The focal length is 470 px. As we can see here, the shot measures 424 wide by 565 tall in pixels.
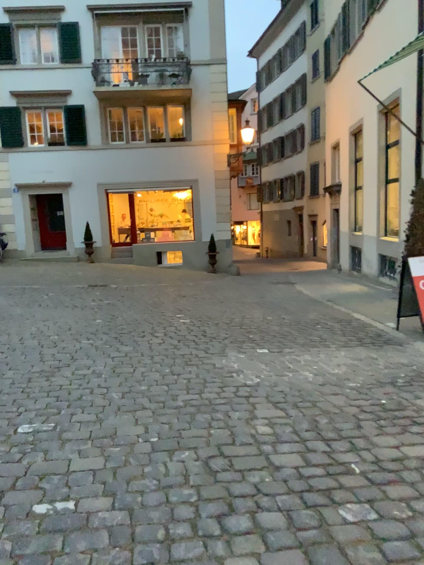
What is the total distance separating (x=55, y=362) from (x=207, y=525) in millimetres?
2815

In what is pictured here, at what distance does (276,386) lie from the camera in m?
3.85

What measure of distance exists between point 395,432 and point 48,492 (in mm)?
2100

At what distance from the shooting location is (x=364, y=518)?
207 cm

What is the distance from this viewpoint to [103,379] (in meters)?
3.94

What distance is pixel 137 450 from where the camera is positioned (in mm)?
2703

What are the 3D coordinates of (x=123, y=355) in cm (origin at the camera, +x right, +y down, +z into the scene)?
(-88, 79, 468)

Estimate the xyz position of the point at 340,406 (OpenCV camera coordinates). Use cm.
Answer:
(95, 95, 343)

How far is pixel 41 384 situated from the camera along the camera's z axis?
12.5 feet

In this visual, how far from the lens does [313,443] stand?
2.81 meters

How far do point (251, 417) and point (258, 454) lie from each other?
544 millimetres

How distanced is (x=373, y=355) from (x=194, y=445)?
275cm

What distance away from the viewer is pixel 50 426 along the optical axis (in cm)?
304

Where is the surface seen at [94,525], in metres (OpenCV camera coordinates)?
(-0.50, 1.07, 2.01)

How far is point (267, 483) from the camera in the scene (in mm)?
2346

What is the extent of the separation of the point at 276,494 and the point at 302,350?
281 centimetres

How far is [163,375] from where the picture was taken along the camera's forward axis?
4094 millimetres
